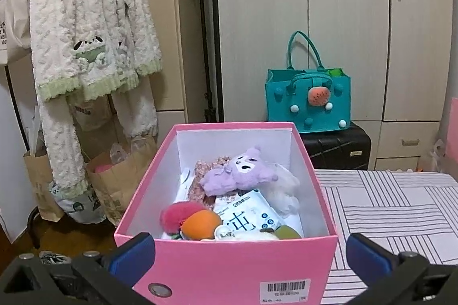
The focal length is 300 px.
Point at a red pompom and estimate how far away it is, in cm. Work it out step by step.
Position in the image: (175, 214)
Opposite edges: (162, 228), (194, 201)
Apparent size = √((194 - 162)² + (228 - 201)²) = 42 px
Real size ≈ 5.9 cm
Depth = focal length × real size / apparent size = 300 × 5.9 / 42 = 42.1 cm
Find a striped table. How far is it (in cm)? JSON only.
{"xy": [405, 207], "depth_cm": 45.4}
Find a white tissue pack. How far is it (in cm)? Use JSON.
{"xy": [245, 217], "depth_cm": 39.3}
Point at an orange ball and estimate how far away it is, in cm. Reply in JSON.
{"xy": [199, 224], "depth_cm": 35.0}
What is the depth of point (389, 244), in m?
0.383
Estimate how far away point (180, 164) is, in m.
0.527
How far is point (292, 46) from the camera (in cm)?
107.7
